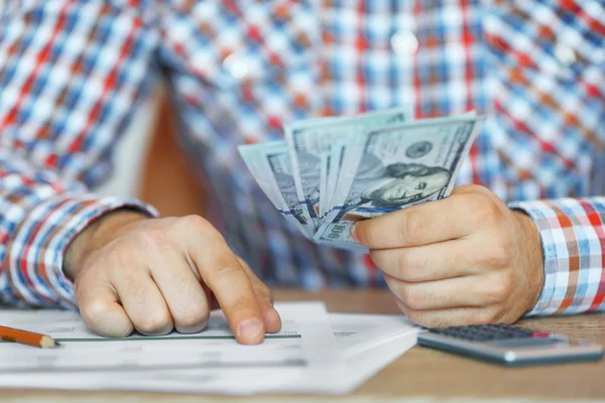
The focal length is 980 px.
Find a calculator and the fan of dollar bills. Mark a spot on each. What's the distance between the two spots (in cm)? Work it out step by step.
Calculator: pixel (509, 344), depth ~ 51.0 cm
Fan of dollar bills: pixel (358, 167), depth ~ 54.8 cm
Gap across the image ~ 12.0 cm
Depth gap = 54.8 - 51.0 = 3.8 cm
Distance = sqrt(gap across the image**2 + depth gap**2) = sqrt(12.0**2 + 3.8**2) = 12.6 cm
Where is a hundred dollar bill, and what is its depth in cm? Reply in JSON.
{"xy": [400, 171], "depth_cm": 55.3}
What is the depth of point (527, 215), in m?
0.667
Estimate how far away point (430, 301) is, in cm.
58.8
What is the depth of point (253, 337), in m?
0.545
